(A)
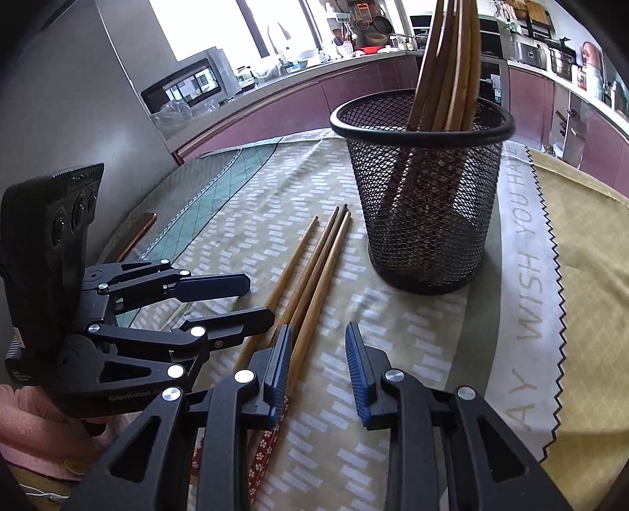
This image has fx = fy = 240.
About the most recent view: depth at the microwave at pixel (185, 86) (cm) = 62.5
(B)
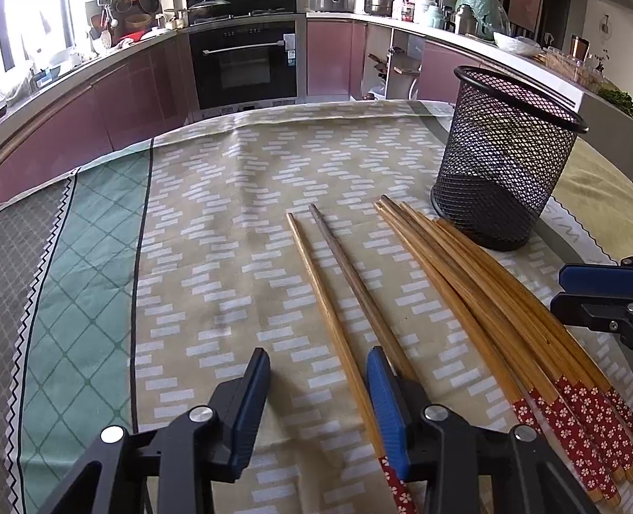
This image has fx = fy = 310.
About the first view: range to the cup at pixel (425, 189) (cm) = 8.6
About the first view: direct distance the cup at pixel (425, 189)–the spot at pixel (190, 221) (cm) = 29.9
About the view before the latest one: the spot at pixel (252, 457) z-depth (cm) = 9.2
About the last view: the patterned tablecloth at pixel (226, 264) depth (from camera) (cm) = 16.6
